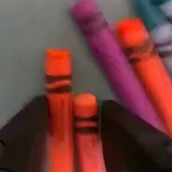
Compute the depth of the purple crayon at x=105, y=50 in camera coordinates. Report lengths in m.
0.102m
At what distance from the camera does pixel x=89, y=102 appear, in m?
0.106m
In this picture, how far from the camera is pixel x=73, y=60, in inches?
4.2in
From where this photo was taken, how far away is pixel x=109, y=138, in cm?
9.7cm
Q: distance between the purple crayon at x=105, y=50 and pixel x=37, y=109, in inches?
1.2in
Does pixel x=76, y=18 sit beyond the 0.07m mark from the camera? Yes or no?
Yes
